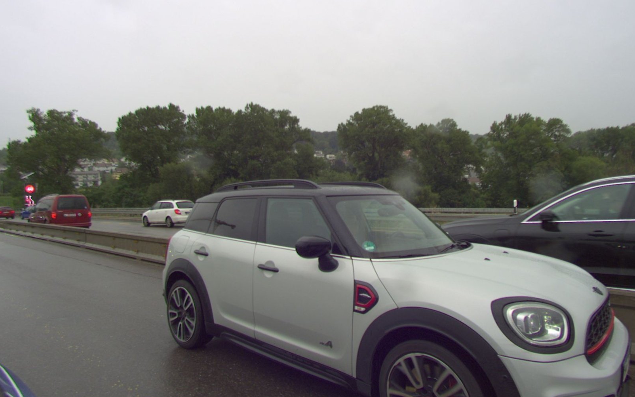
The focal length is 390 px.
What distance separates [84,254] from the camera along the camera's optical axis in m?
11.3

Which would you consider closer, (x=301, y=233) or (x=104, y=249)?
(x=301, y=233)

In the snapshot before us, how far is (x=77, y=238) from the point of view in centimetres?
1317

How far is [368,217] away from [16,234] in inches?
816

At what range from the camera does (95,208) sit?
18.7m

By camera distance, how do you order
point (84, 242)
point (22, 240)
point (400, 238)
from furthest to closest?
point (22, 240) > point (84, 242) > point (400, 238)

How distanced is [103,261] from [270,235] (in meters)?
6.76

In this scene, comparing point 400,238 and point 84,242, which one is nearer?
point 400,238

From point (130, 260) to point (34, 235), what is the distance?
10.2m

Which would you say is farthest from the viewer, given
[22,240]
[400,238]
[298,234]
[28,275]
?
[22,240]

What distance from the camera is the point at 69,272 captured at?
332 inches

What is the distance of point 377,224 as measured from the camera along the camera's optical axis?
4173mm

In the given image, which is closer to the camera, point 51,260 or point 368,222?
point 368,222

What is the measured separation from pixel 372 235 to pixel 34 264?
9230mm

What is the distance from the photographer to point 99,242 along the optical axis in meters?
11.7

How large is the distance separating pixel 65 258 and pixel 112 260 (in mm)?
1546

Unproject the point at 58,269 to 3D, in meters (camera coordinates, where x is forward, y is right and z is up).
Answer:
(8.90, -5.67, -1.51)

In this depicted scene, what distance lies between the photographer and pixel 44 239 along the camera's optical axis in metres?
15.7

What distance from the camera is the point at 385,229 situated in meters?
4.12

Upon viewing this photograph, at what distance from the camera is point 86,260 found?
397 inches

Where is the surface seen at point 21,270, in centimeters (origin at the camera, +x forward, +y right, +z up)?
(891, -647, -153)

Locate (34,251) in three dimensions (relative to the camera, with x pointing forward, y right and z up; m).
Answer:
(12.54, -8.74, -1.60)

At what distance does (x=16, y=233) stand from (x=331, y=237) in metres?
20.7
